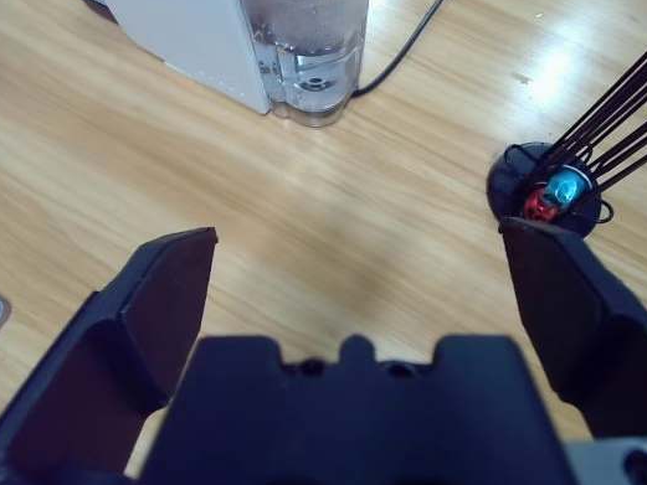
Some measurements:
Operator: Depth to the spot at x=287, y=339, please.
A. 7.1 centimetres
B. 15.0 centimetres
C. 31.9 centimetres
Robot: C.
Operator: Is the gap between the camera and the spot at x=615, y=378 smaller than 20 centimetres?
A. No
B. Yes
Robot: B.
Operator: Which is the far one, the spot at x=492, y=247 or the spot at x=592, y=422?
A. the spot at x=592, y=422
B. the spot at x=492, y=247
Robot: B.
Operator: I'd like the distance from the camera to the spot at x=586, y=77.
A. 38.9 centimetres
B. 72.4 centimetres
Robot: A.
Operator: What's the camera depth reading for the spot at x=149, y=20?
A. 73.1 centimetres
B. 16.4 centimetres
C. 34.6 centimetres
D. 154.3 centimetres
Robot: C.
Operator: How far from the camera would you say the spot at x=350, y=108 is?
A. 73.4 centimetres
B. 38.5 centimetres
C. 140.0 centimetres
D. 20.2 centimetres
Robot: B.
